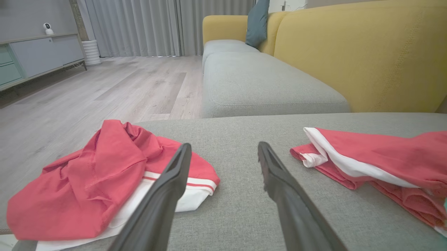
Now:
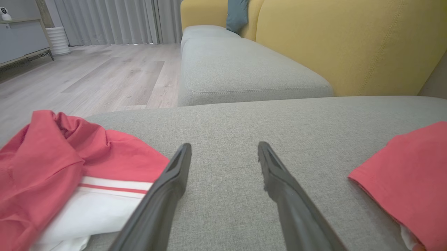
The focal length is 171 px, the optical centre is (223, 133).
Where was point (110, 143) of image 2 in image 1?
[162, 147]
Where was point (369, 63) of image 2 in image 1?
[384, 81]
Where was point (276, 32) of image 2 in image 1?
[294, 48]
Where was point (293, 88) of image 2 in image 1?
[310, 103]
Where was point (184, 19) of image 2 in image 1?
[205, 33]
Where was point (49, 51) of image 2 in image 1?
[83, 62]
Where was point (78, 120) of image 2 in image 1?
[139, 128]
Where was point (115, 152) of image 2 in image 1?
[166, 154]
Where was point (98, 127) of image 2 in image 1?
[151, 134]
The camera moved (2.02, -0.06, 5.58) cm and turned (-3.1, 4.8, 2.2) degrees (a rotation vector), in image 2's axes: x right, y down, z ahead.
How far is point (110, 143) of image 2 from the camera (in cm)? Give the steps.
Same point in image 1: (162, 147)
Lens distortion: small
With the camera's turn undone = (162, 147) rotated by (3.1, -4.8, -2.2) degrees = (146, 141)
Shift in x = 146 − 110 = 36 px
Pixels from centre = 146 − 223 = -77 px
Depth = (focal length × move right − pixels from centre × move ahead) / shift = (171 × 2.02 − (-77) × 5.58) / 36 = (345.42 − (-429.66)) / 36 = 775.08 / 36 = 21.5 cm
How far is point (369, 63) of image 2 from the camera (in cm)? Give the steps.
Same point in image 1: (384, 81)
Lens distortion: too large to triangulate
Depth by eye ≈ 54.0 cm
